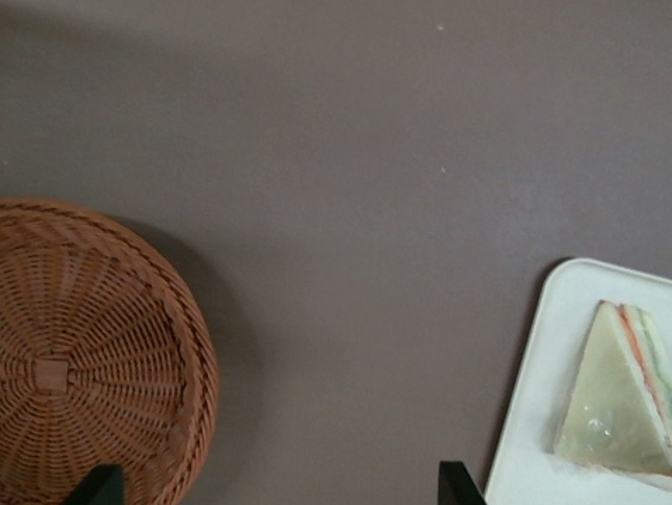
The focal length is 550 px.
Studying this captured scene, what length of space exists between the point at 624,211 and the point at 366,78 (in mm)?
256

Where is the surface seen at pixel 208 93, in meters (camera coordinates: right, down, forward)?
(-0.107, -0.134, 0.464)

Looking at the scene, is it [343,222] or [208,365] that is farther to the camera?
[343,222]

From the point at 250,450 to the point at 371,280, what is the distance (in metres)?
0.184

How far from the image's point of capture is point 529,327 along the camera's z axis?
0.476 meters

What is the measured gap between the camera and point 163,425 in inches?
18.22

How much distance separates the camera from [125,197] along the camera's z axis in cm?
46.9

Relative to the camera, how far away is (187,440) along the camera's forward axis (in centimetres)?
43.4

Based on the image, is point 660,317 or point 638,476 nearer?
point 638,476

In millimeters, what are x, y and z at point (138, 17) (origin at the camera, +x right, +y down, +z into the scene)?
(-165, -197, 461)

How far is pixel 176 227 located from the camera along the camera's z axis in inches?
18.51

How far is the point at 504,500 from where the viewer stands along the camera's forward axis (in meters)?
0.484

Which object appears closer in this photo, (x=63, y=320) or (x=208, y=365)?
(x=208, y=365)

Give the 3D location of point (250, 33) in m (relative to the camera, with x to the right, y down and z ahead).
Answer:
(-0.072, -0.185, 0.461)

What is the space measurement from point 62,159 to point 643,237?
0.507m

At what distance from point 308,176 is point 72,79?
21.3cm

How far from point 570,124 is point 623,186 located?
0.238ft

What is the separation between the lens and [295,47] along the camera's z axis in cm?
46.2

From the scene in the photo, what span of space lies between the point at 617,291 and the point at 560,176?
11.5cm

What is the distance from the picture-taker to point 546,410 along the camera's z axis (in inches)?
18.88

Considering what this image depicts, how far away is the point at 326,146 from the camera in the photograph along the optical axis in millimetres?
467
